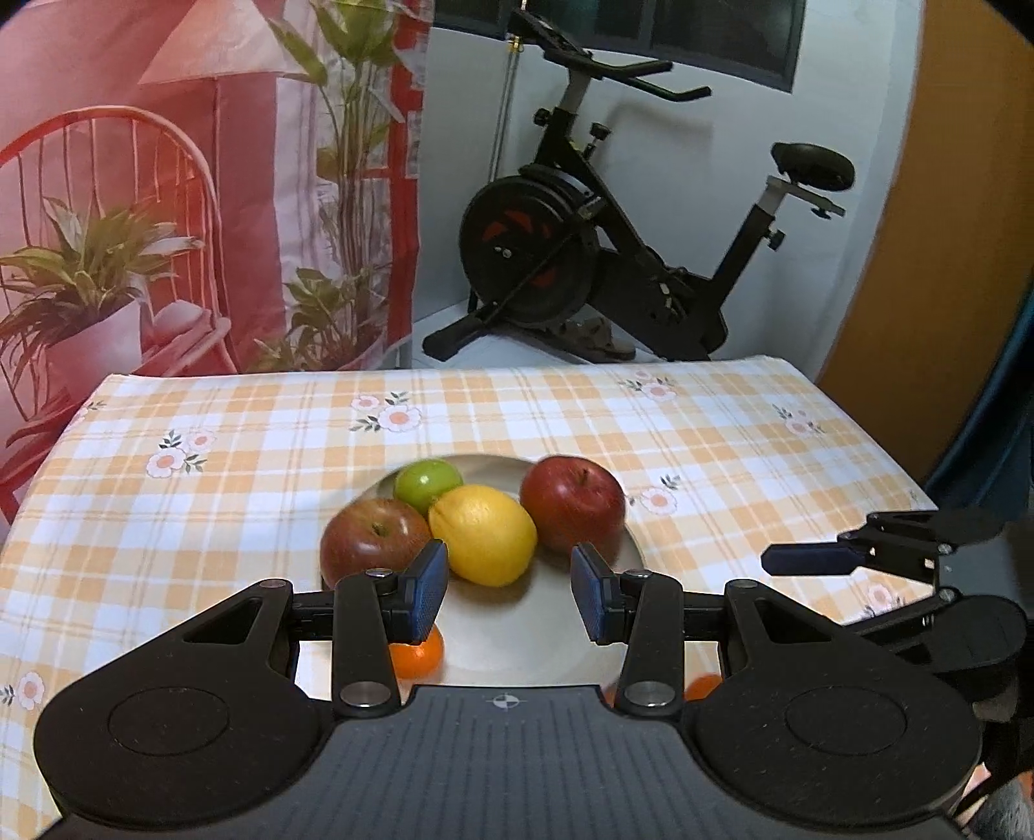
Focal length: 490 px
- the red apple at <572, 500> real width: 0.07 meters
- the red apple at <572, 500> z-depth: 0.28 meters
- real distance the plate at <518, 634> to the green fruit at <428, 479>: 0.11 meters
